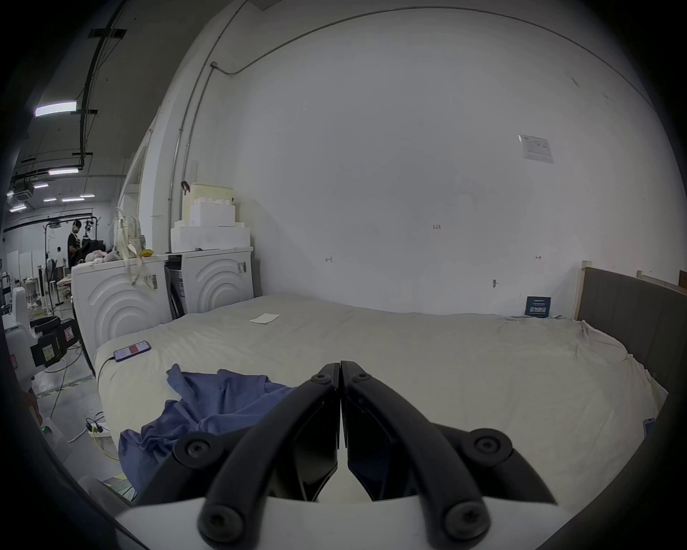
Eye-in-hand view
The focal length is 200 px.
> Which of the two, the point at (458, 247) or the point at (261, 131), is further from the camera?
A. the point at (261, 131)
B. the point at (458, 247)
A.
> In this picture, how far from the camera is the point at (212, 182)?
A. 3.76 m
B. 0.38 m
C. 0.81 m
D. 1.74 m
D.
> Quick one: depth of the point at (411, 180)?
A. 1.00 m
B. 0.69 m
A.
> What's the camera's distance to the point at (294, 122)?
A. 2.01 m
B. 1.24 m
B.
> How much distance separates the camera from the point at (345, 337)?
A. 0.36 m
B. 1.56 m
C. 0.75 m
C.
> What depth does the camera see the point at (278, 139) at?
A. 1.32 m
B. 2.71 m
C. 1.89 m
A.
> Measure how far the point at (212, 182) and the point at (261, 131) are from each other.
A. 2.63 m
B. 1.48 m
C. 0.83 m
C.
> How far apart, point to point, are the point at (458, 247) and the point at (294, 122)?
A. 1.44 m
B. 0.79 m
A.
